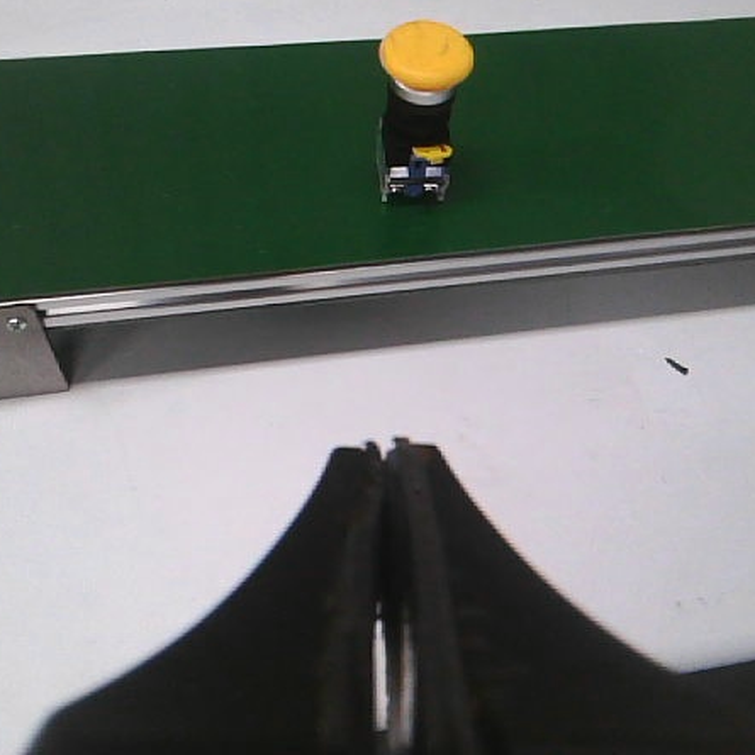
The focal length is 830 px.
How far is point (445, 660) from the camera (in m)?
0.070
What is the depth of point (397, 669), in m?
0.095
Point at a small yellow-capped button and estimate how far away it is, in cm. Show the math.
Position in the image: (425, 55)
Edges: (380, 55), (472, 55)
Span in the image = 472 − 380 = 92 px
Physical span ≈ 3.6 cm
Distance from the camera = focal length × physical span / span in the image = 830 × 3.6 / 92 = 32.5 cm
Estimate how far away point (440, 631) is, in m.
0.074
